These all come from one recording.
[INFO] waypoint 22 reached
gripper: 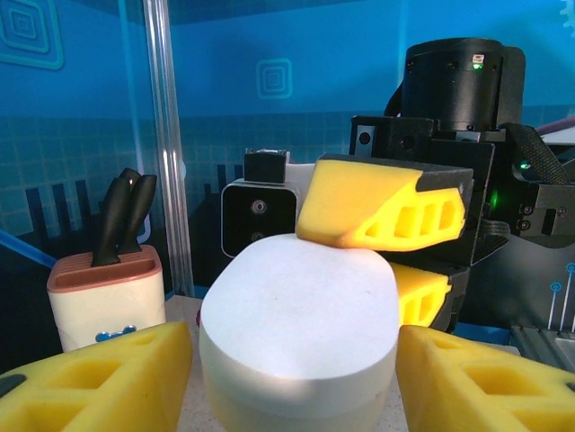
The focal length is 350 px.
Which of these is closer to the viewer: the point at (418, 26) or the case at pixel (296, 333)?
the case at pixel (296, 333)

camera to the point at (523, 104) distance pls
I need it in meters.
0.580 m

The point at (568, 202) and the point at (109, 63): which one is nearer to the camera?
the point at (568, 202)

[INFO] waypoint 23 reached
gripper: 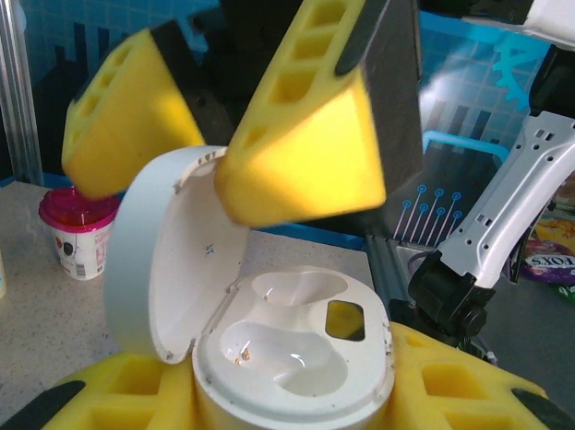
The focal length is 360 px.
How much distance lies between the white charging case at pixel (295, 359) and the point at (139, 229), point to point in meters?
0.040 m

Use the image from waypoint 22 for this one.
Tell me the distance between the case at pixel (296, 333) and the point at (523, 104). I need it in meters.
0.679 m

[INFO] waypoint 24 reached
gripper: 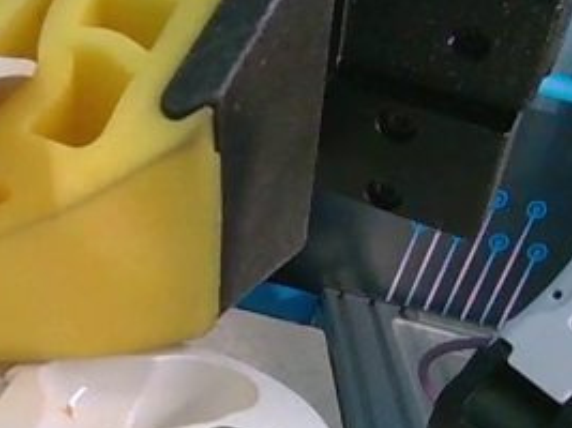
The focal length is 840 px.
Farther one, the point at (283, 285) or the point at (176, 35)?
the point at (283, 285)

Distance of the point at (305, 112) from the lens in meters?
0.106 m

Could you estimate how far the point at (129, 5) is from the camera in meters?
0.092 m

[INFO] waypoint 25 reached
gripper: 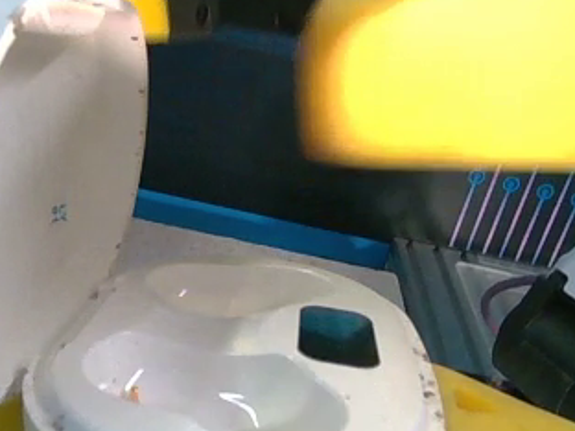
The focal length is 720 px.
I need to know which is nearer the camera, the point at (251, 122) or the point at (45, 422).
the point at (45, 422)

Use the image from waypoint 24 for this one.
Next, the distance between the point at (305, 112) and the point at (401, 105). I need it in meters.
0.034 m

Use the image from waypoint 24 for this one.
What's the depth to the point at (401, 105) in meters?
0.137 m

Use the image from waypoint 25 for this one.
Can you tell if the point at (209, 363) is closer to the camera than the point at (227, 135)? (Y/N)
Y

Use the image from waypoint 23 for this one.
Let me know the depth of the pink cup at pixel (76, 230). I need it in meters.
0.445 m

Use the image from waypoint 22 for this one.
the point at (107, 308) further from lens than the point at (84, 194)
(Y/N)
N

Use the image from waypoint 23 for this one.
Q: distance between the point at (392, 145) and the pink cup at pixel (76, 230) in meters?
0.460 m

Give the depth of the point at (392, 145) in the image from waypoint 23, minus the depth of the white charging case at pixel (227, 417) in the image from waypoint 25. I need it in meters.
0.025 m

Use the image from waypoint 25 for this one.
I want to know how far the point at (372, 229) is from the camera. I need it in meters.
0.778 m

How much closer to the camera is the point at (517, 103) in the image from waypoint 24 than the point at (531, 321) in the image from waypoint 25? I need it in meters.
0.312 m

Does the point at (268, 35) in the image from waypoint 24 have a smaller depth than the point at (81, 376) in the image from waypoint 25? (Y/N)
N

